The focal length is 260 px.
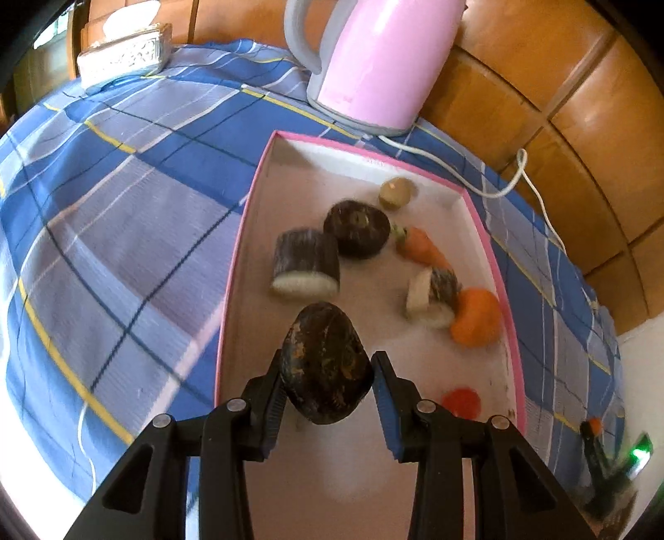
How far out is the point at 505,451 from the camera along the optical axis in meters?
0.048

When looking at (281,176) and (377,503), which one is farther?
(281,176)

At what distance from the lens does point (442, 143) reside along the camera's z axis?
315 millimetres

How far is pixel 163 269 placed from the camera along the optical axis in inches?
5.08

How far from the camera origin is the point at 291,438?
0.111m

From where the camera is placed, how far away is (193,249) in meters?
0.141

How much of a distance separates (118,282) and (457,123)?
50.7cm

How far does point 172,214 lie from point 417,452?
0.189 meters

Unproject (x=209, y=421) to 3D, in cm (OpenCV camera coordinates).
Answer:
(-3.7, 4.0, 6.4)

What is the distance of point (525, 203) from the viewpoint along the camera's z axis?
0.348 metres

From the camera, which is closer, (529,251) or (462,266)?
(462,266)

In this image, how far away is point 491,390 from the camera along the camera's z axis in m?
0.156

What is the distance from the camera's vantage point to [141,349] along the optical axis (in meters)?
0.106

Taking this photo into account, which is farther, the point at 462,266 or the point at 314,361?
the point at 462,266

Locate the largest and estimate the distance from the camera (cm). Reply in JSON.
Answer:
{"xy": [306, 269], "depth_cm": 11.7}

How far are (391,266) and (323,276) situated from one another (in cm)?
7.3

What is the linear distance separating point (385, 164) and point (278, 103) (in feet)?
0.519

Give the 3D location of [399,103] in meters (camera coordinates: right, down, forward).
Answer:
(0.078, -0.208, 0.223)

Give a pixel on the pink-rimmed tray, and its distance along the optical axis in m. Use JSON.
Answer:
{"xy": [239, 266], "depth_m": 0.121}

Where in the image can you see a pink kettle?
(374, 62)
